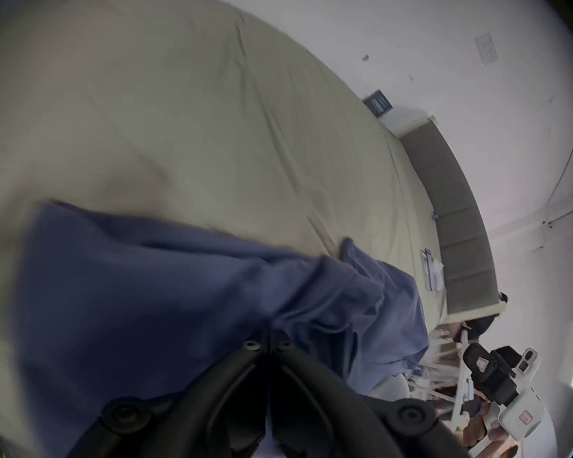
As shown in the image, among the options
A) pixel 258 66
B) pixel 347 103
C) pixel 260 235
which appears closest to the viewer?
pixel 260 235

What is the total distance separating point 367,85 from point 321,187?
44.28 inches

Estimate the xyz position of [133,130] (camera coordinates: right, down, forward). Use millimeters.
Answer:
(-87, -60, 88)

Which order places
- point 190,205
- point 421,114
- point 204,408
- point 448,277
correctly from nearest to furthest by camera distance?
point 204,408 < point 190,205 < point 448,277 < point 421,114

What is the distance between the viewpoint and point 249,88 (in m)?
0.177

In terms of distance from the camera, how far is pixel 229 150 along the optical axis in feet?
0.447

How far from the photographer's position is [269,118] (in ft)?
0.599

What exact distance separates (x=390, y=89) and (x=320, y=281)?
4.226 feet

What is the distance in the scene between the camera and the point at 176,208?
0.098 metres

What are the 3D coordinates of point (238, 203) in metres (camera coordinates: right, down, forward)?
(-0.031, -0.017, 0.130)

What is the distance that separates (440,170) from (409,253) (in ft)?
2.597

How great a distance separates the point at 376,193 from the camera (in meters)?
0.369

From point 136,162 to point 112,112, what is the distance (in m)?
0.042

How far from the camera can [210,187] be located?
11.7 centimetres

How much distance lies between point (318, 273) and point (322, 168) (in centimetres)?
12.7

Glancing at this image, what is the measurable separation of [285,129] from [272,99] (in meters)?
0.044

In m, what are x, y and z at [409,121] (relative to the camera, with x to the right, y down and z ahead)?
(0.840, -0.739, 1.107)

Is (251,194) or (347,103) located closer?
(251,194)

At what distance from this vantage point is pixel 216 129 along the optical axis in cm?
13.3

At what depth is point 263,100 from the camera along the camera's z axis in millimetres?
187

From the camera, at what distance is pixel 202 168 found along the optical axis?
117 millimetres

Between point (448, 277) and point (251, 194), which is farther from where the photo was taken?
point (448, 277)
